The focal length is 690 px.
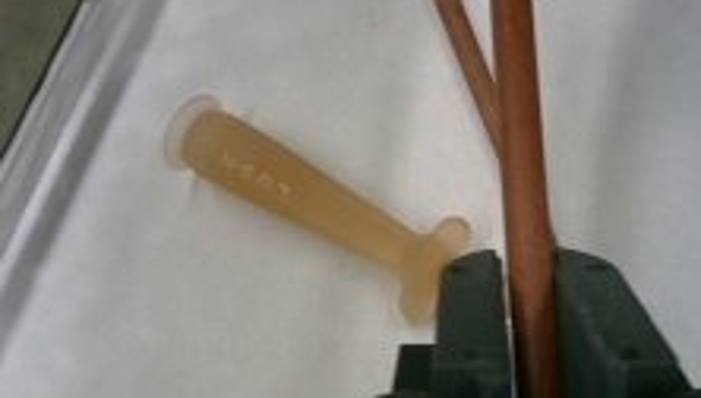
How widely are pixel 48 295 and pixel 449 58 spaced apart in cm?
12.4

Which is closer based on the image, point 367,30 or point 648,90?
point 648,90

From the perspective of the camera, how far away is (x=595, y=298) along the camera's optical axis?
83 mm

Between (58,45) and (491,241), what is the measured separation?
0.139 meters

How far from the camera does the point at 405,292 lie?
169mm

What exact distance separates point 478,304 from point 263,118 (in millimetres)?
125

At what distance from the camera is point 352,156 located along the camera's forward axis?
19.0 centimetres

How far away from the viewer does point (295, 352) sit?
170 mm

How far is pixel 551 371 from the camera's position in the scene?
0.087 metres

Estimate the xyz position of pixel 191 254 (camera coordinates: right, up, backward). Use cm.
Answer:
(-4.0, -1.5, -18.7)

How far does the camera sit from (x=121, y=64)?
217 millimetres

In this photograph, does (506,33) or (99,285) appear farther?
(99,285)

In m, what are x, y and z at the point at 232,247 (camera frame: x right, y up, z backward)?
(-0.030, -0.013, -0.185)

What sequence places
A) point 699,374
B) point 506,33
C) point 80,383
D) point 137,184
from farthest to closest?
point 137,184 → point 80,383 → point 699,374 → point 506,33

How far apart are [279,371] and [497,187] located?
0.072 metres

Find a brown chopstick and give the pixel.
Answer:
(522, 118)

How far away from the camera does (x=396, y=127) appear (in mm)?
191

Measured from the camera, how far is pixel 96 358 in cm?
18.0
